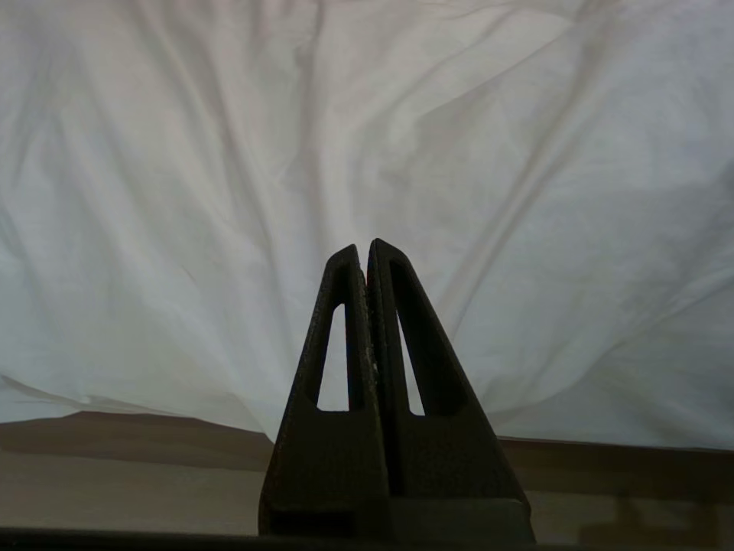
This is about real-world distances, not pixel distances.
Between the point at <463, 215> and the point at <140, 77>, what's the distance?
0.276 m.
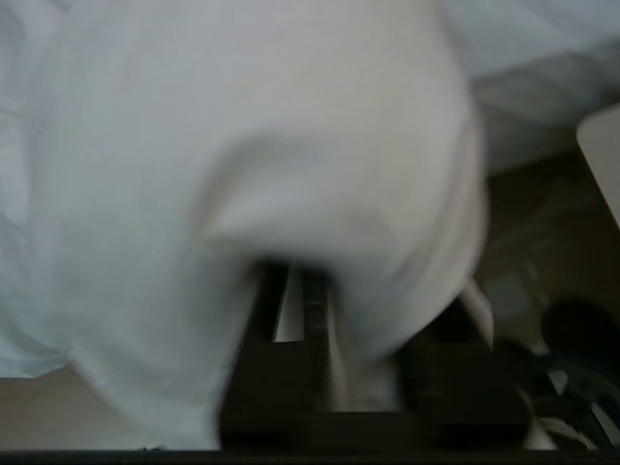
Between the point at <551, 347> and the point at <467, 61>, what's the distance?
0.639 m.
